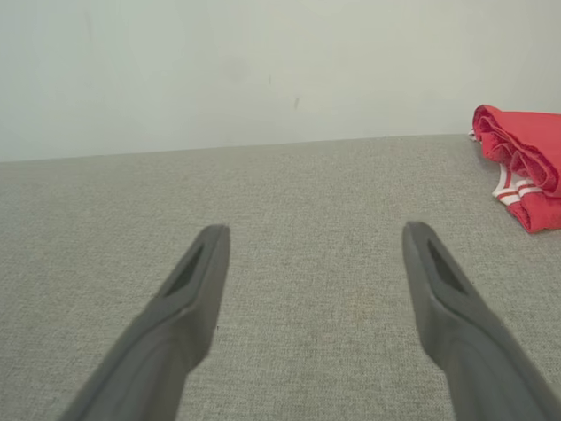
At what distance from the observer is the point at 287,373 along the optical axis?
20.4 cm

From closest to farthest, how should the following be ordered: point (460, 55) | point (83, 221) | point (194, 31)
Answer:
point (83, 221) < point (460, 55) < point (194, 31)

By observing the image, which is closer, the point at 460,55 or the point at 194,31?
the point at 460,55

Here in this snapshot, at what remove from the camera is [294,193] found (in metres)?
0.34

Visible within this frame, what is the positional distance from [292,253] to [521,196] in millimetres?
157

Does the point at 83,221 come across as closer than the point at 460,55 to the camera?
Yes

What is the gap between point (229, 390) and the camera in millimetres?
202

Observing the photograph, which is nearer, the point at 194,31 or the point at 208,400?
the point at 208,400

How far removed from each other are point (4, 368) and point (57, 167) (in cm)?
29.8

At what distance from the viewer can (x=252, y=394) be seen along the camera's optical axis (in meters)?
0.20

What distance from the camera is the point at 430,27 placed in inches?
20.36

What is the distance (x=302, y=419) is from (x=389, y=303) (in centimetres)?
7.7

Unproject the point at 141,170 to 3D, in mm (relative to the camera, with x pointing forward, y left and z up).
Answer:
(442, 134, 39)

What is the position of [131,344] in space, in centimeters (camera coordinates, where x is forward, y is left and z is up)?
(7.8, 2.6, -2.3)

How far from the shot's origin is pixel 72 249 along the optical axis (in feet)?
1.06

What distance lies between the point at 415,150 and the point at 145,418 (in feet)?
1.22

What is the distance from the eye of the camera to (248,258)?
0.28 meters

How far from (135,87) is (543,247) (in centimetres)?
56.9

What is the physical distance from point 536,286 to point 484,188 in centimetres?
10.8

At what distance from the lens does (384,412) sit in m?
0.18

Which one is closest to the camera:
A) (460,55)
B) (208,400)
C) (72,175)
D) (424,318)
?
(424,318)

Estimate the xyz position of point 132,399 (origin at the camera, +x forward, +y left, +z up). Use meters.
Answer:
(0.068, 0.022, -0.029)

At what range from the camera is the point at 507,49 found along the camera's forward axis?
1.667 ft
